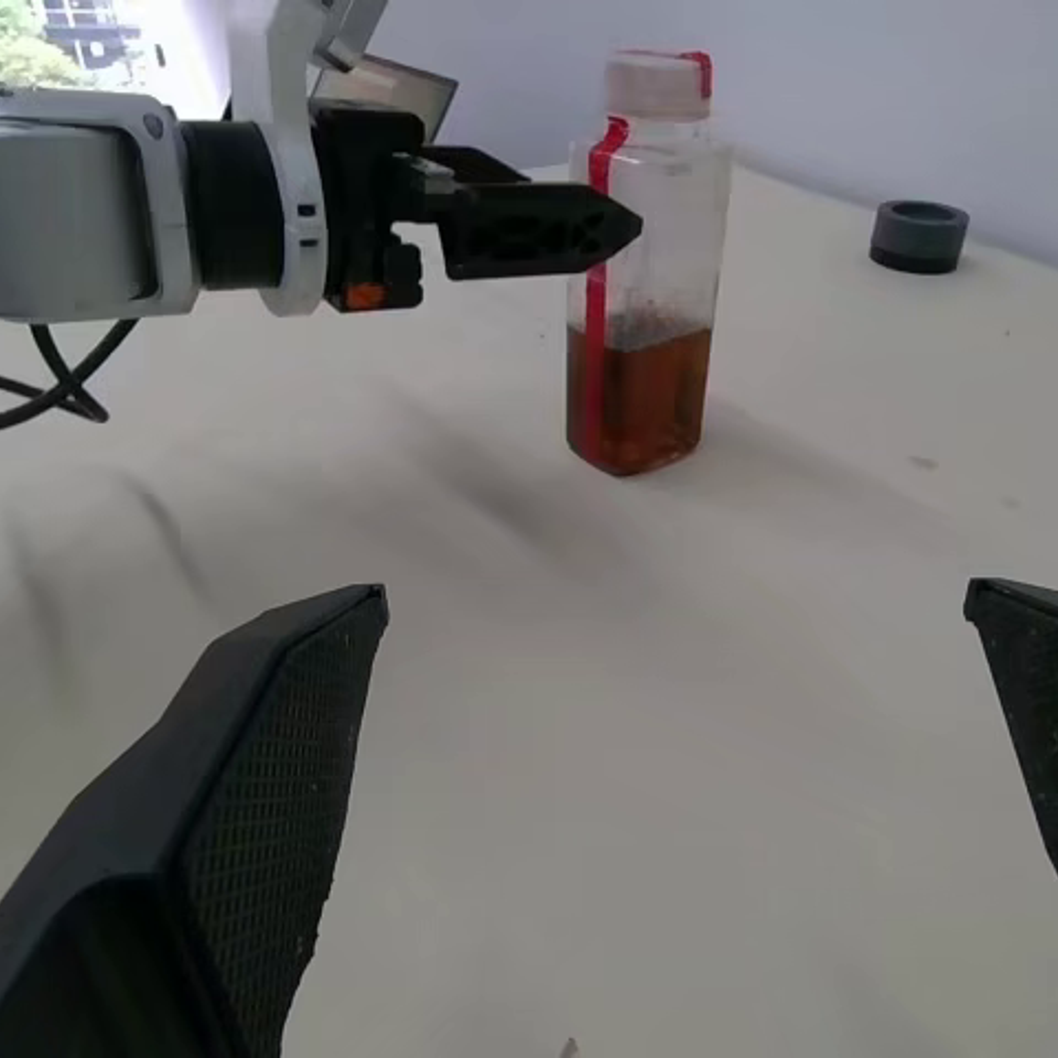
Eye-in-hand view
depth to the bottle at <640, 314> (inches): 13
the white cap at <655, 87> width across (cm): 2
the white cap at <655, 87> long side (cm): 4
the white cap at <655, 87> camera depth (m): 0.29
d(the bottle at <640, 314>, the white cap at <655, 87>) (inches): 3
